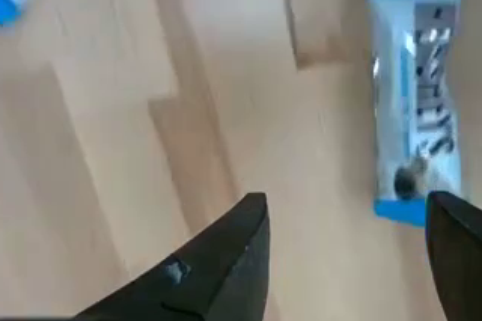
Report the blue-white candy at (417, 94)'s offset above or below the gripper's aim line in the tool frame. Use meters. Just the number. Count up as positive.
0.013

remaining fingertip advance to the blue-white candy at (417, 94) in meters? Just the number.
0.058

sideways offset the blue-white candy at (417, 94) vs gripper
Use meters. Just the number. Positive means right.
0.023

